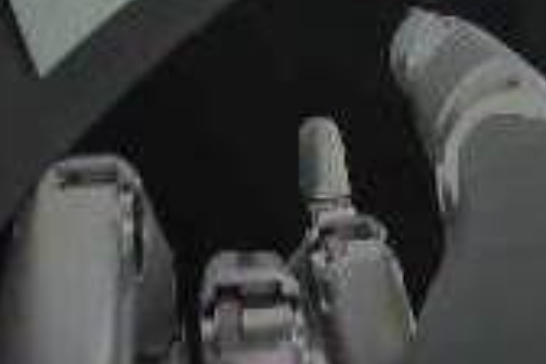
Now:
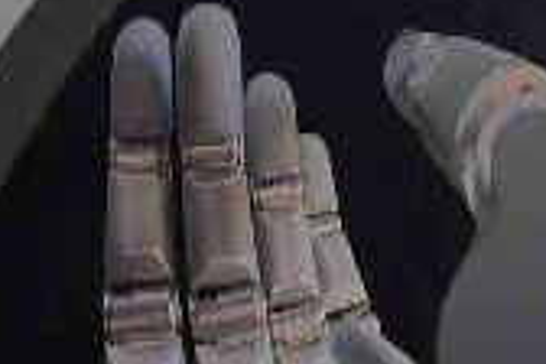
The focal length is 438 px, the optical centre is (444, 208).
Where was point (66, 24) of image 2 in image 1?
[140, 41]
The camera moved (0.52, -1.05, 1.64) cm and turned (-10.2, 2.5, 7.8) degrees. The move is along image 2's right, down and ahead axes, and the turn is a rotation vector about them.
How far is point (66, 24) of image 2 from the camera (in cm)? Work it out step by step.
Same point in image 1: (140, 41)
Lens distortion: too large to triangulate
Depth by eye ≈ 19.3 cm
